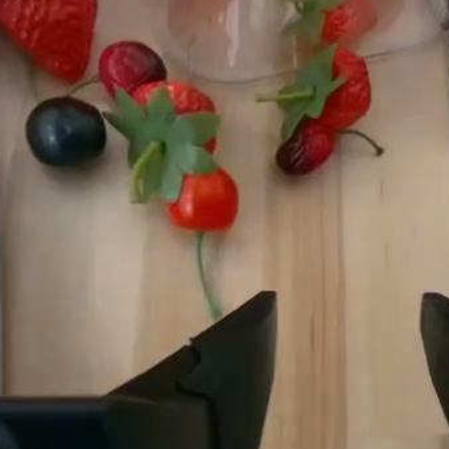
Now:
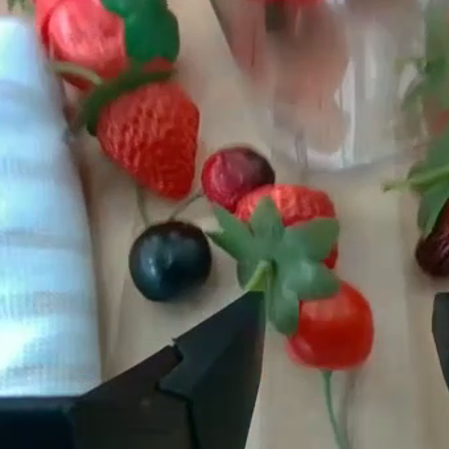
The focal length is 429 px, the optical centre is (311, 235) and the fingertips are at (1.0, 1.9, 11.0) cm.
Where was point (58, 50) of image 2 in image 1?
out of view
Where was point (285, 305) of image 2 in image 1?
[171, 178]
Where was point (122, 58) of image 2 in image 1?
out of view
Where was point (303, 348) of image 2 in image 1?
[183, 212]
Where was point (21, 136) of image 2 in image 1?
out of view
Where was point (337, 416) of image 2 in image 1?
[205, 266]
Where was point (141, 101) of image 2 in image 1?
out of view
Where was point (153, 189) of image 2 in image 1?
[48, 68]
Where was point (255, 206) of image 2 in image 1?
[151, 94]
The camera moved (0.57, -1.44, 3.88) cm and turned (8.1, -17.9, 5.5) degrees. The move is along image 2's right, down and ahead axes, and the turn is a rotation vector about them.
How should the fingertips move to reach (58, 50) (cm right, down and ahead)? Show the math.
Match in image 1: out of view, so can't triangulate
Estimated depth: about 13.5 cm
Right of the camera = (x - centre x) * depth / focal length = (58 - 311) * 13.5 / 429 = -8.0 cm
Down from the camera = (y - centre y) * depth / focal length = (50 - 235) * 13.5 / 429 = -5.8 cm
Offset = (right, down, depth) - fingertips = (-8.0, -5.8, 13.5) - (1.0, 1.9, 11.0) = (-9.0, -7.7, 2.5) cm
Between the fingers? no
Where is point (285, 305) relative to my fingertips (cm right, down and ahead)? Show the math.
Match in image 1: (171, 178)
Lens distortion: small
With the camera's turn undone = (171, 178) rotated by (-8.1, 17.9, -5.5) degrees = (309, 247)
Parallax in y = 247 - 305 = -58 px
Pixels from centre = 247 - 235 = 12 px
Depth = (focal length * move down - pixels from centre * move ahead) / parallax = (429 * (-1.44) - 12 * 3.88) / (-58) = (-617.76 - 46.56) / (-58) = -664.32 / (-58) = 11.5 cm
Right of the camera = (x - centre x) * depth / focal length = (285 - 311) * 11.5 / 429 = -0.7 cm
Down from the camera = (y - centre y) * depth / focal length = (305 - 235) * 11.5 / 429 = 1.9 cm
Offset = (right, down, depth) - fingertips = (-0.7, 1.9, 11.5) - (1.0, 1.9, 11.0) = (-1.7, 0.0, 0.5) cm
Between the fingers? maybe
